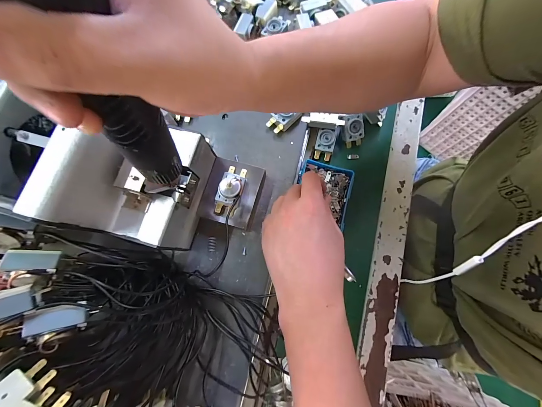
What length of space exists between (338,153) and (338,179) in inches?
2.07

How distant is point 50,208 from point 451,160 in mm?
561

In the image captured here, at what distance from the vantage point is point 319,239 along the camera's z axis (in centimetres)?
20.6

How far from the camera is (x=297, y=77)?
16.2 centimetres

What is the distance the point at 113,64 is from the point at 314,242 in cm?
17.4

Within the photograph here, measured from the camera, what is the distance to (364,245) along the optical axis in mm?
326

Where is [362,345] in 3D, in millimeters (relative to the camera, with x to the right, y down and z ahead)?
(116, 179, 300)

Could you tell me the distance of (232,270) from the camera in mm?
301

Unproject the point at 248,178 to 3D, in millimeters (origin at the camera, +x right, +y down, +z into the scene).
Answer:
(-29, -31, 300)

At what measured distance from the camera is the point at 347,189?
12.95 inches

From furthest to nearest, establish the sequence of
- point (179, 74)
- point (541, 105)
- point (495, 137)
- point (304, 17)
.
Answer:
1. point (304, 17)
2. point (495, 137)
3. point (541, 105)
4. point (179, 74)

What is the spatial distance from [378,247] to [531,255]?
15.0cm

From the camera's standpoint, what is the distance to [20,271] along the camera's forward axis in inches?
7.76

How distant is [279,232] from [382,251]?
0.18 m

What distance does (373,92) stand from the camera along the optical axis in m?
0.23

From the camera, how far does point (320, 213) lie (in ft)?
0.70

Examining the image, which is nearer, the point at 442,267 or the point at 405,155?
the point at 442,267

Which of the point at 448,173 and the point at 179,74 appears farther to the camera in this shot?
the point at 448,173

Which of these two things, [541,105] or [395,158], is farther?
[395,158]

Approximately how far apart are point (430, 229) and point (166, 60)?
1.204 feet

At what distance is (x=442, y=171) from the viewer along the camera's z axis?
38.1 centimetres

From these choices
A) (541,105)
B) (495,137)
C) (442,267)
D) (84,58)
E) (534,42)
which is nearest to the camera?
(84,58)

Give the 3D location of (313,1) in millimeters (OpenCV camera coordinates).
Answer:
(62, -298, 353)
